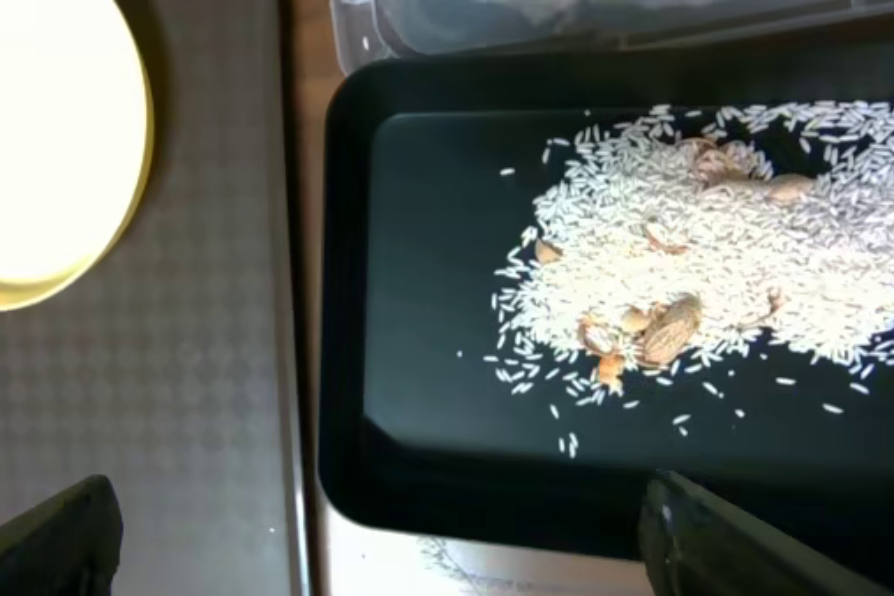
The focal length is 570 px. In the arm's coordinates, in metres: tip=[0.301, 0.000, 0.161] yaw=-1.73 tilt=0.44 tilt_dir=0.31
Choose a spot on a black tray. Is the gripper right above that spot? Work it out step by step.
Black tray: at (441, 464)
Where the gripper would land: (447, 377)
Offset right in the picture ≈ -0.003 m
Offset up in the picture ≈ -0.041 m
Picture right, in the arm's axes = (cos(yaw), sin(yaw)) = (cos(-1.73), sin(-1.73)) = (-0.159, -0.987)
Picture up, in the arm's axes = (-sin(yaw), cos(yaw)) = (0.987, -0.159)
Move = offset right × picture right + offset up × picture up = -0.003 × (-0.159, -0.987) + (-0.041) × (0.987, -0.159) = (-0.040, 0.009) m
Goal = tip + move = (0.301, 0.000) + (-0.040, 0.009) = (0.261, 0.009) m
Distance to move = √((-0.040)² + 0.009²) = 0.041 m
Lined up (within 0.02 m)? 0.041 ≥ 0.02, so no
